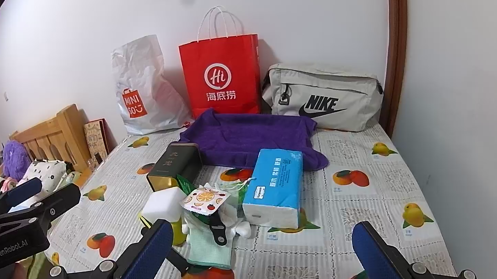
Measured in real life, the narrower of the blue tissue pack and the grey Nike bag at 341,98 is the blue tissue pack.
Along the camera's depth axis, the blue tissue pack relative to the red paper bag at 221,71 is closer.
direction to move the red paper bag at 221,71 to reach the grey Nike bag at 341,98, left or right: right
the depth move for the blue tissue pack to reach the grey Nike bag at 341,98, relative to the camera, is farther
